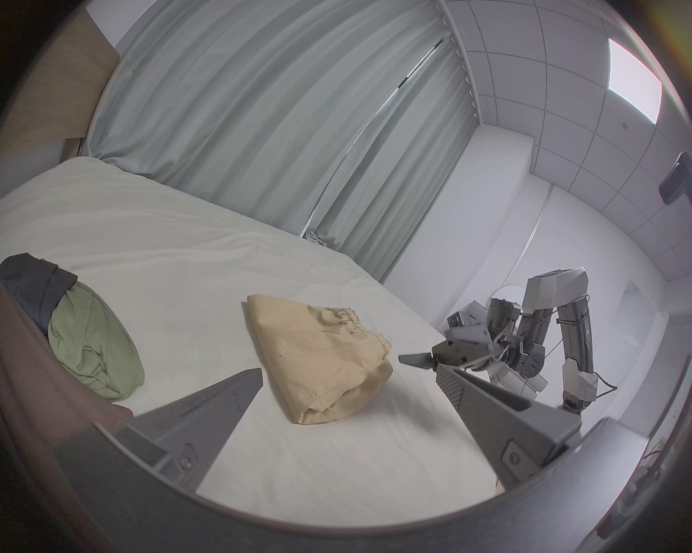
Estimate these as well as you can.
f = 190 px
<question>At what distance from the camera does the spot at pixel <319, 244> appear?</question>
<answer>Approx. 146.9 cm.</answer>
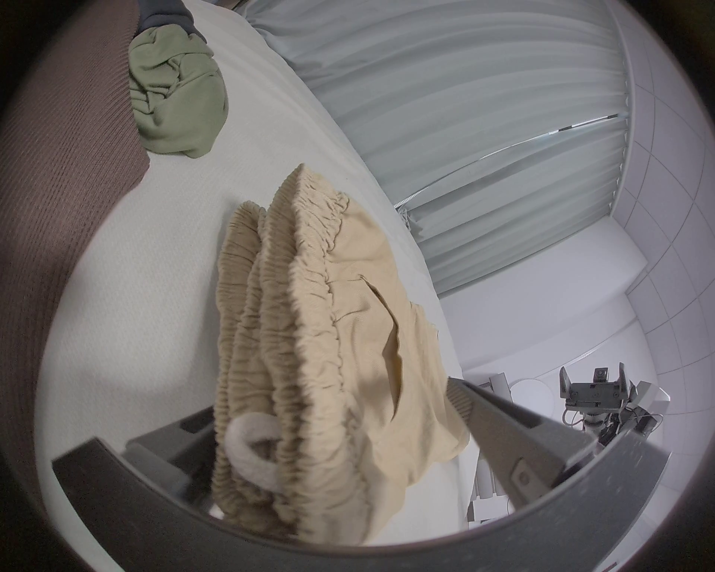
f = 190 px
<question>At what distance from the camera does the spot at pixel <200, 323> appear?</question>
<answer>Approx. 7.0 cm.</answer>
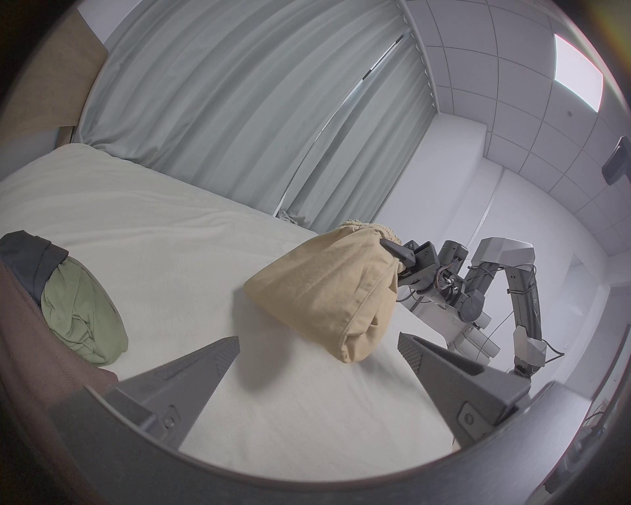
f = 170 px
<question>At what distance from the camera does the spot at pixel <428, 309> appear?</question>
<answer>Approx. 215.2 cm.</answer>
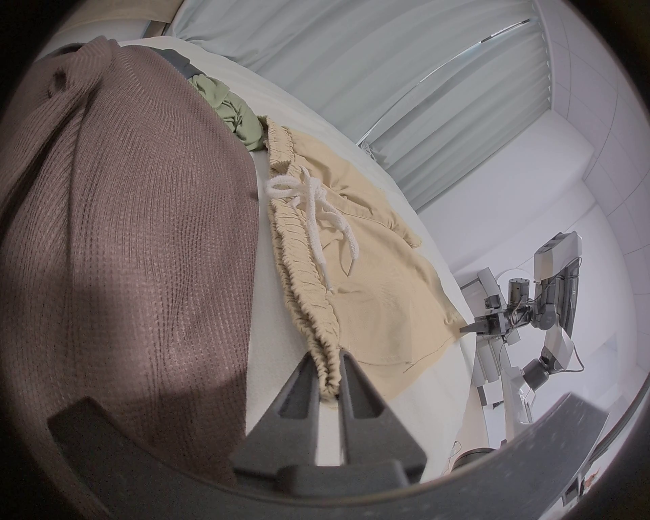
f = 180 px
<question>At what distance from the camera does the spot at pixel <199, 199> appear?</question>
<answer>Approx. 8.5 cm.</answer>
